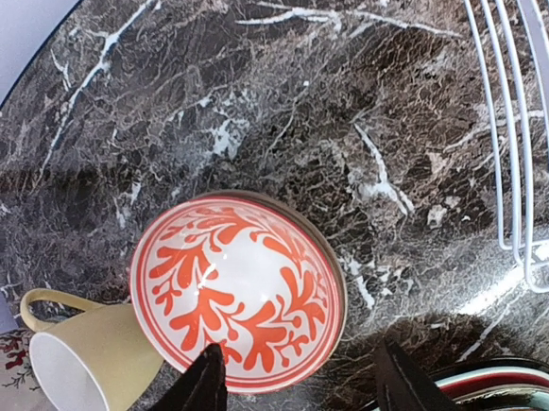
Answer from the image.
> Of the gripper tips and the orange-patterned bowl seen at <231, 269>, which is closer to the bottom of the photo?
the gripper tips
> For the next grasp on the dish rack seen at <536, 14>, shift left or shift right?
right
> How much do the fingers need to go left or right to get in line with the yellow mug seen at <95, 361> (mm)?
left: 125 mm
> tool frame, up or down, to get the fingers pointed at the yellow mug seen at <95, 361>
down
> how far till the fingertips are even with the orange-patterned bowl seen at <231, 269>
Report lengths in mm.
99 mm
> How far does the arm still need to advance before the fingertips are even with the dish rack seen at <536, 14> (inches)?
1.7 in
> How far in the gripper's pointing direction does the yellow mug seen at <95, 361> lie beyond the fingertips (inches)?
1.3 in
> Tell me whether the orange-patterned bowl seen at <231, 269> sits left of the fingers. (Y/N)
Y
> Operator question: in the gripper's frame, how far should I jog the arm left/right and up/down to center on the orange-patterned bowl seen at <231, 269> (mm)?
left: 43 mm / down: 44 mm
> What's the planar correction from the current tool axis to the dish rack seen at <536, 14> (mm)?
right: 89 mm / up: 111 mm
